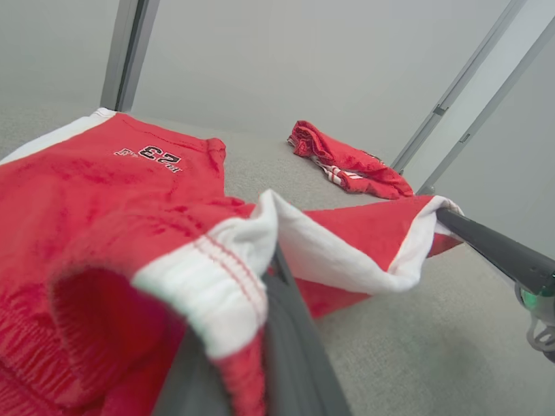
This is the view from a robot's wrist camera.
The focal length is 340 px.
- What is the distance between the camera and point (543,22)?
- Around 116.9 centimeters.
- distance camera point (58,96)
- Around 59.2 centimeters.
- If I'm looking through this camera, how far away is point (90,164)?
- Around 25.0 centimeters.
